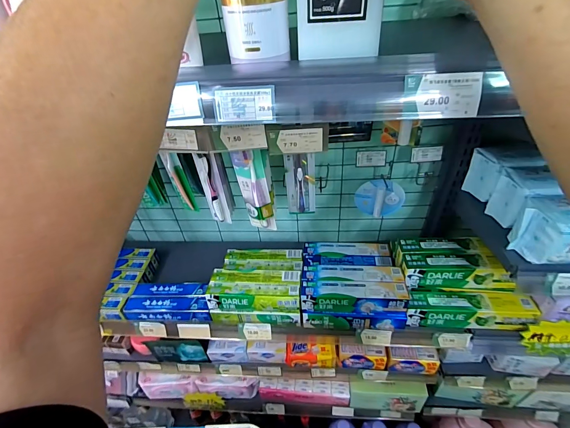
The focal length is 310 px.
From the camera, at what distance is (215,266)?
903mm

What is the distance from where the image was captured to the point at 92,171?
0.13 m

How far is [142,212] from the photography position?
0.86 m

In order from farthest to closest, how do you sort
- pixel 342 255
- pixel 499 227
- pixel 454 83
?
pixel 342 255 > pixel 499 227 > pixel 454 83

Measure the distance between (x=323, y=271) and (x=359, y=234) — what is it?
266 mm

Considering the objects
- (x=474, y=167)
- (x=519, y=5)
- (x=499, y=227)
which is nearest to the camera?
(x=519, y=5)

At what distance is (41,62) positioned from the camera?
0.12 meters

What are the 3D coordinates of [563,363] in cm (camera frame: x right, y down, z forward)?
(63.2, 33.9, 69.4)

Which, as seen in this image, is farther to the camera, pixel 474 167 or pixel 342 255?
pixel 342 255

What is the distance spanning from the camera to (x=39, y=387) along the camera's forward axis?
0.403ft

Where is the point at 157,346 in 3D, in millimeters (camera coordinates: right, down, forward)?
(-317, 329, 762)

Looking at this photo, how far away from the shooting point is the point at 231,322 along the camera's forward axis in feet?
2.13

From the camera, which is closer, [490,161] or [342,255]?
[490,161]

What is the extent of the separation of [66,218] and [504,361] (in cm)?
89.7

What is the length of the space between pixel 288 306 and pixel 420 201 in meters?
0.42

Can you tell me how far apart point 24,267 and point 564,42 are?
1.016 feet

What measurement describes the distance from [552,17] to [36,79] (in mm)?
279

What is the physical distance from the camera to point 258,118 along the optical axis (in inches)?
12.38

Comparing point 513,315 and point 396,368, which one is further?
point 396,368

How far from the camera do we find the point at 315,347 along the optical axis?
0.75 metres

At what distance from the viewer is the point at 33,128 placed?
0.12 m

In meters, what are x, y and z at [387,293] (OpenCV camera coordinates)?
(0.193, 0.149, 0.573)

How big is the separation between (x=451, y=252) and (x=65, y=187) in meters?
0.65
